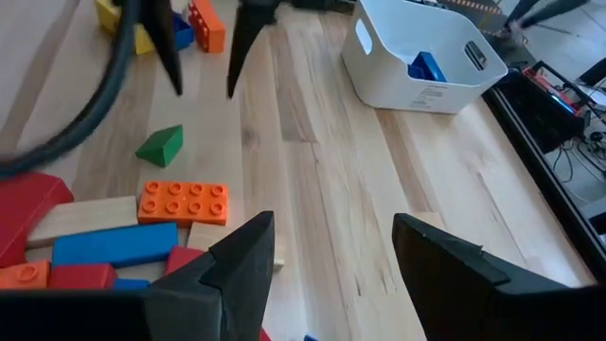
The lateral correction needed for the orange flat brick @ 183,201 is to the left.
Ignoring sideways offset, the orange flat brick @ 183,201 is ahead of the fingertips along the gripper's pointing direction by 0.119 m.
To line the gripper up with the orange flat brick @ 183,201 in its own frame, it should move 0.107 m left and 0.049 m down.
